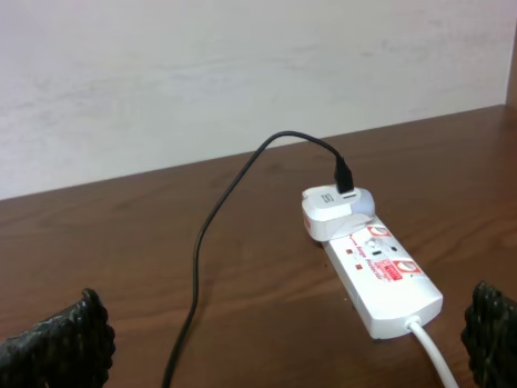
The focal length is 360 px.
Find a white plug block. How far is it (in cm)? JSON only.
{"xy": [394, 295], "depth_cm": 28.1}
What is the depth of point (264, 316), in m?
0.312
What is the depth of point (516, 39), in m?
0.616
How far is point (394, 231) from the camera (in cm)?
39.3
